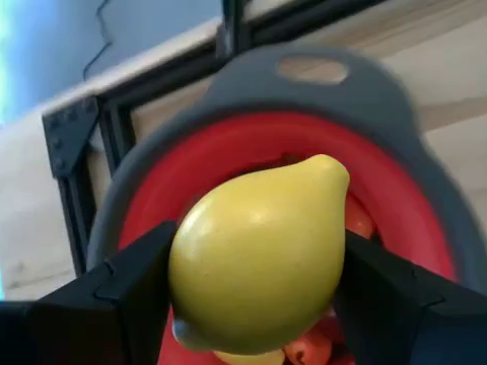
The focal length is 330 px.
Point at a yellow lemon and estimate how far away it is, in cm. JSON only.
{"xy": [257, 254], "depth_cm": 7.4}
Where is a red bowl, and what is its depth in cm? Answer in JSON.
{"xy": [297, 117], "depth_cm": 17.0}
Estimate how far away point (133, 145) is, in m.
0.28
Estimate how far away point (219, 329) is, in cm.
7.7
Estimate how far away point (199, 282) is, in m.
0.08
